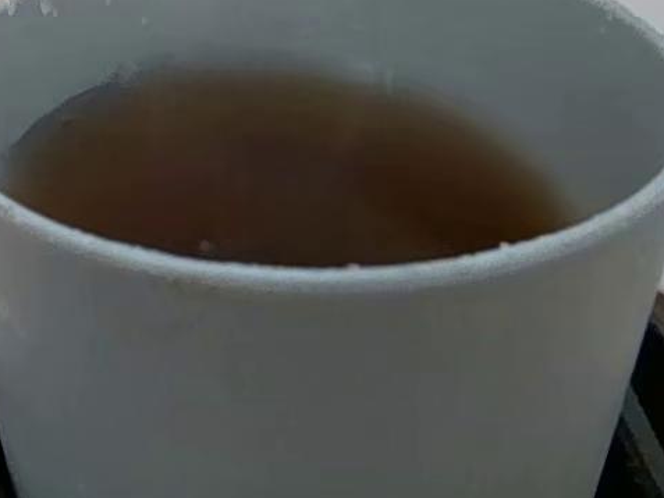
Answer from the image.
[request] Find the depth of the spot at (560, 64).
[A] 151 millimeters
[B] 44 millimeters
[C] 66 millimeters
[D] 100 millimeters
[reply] D
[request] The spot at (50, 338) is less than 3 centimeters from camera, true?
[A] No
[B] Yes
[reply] A
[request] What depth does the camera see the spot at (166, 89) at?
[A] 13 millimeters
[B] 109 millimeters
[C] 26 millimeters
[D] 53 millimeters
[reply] B
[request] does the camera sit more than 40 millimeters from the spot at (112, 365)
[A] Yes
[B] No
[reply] A
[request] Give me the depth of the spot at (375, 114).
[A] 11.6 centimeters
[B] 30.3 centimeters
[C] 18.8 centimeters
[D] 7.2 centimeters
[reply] A
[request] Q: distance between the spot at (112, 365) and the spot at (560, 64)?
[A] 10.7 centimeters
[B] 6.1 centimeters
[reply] B
